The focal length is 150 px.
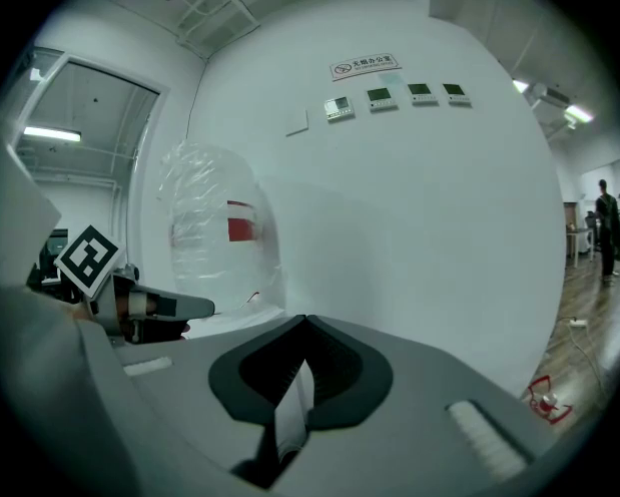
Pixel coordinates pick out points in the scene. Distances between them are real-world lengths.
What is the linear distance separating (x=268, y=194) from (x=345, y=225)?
274 mm

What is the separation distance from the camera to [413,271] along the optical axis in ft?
1.08

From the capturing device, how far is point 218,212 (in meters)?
0.31

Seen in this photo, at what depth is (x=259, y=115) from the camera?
18.85 inches

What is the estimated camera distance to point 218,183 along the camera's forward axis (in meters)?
0.31

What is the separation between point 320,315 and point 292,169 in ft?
1.50

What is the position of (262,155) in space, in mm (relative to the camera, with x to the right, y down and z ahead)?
(-171, -333, 480)

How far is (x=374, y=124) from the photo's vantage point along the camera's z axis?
33.3cm

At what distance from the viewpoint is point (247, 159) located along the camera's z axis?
50.7cm

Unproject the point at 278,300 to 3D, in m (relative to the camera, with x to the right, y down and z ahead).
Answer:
(-0.101, 0.168, 0.474)

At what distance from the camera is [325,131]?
15.35 inches

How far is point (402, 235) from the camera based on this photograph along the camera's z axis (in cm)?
33.6

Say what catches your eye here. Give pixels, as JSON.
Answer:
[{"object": "sign", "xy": [364, 67]}]

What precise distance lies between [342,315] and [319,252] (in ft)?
0.63

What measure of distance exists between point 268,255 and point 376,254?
1.042 ft

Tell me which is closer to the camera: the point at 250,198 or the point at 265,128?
the point at 250,198

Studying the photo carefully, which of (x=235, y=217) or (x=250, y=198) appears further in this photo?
(x=250, y=198)

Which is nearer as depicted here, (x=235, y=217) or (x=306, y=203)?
(x=235, y=217)
